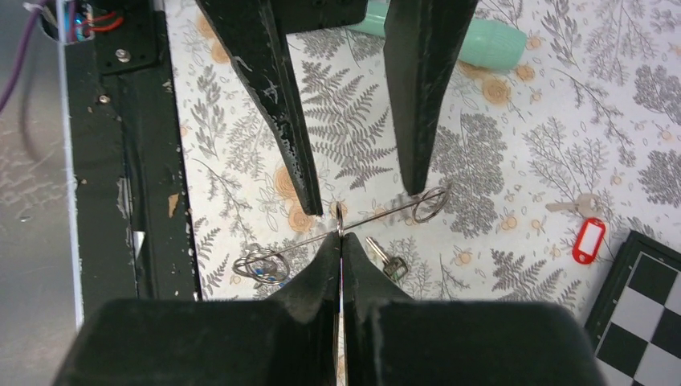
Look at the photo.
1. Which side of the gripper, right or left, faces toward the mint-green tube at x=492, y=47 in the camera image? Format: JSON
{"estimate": "right"}
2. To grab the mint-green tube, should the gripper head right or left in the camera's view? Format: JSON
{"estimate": "right"}
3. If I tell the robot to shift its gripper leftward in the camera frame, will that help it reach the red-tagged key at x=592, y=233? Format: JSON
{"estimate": "no"}
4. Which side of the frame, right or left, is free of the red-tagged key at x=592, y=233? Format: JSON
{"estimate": "left"}
